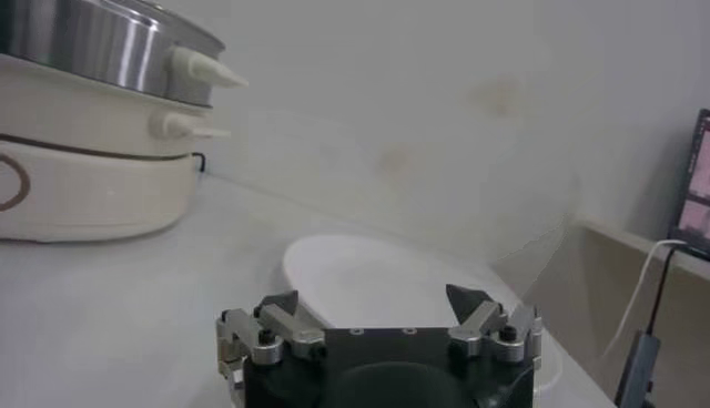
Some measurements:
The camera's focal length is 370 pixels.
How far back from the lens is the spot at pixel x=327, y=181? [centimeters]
Approx. 73.7 cm.

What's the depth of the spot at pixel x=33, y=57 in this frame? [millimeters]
Approx. 264 mm.

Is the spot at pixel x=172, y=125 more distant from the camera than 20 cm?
Yes.

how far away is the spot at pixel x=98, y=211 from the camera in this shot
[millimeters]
Approx. 325 mm.

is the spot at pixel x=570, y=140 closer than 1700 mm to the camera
Yes.

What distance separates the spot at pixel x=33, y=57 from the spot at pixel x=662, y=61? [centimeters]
Approx. 92.8 cm.

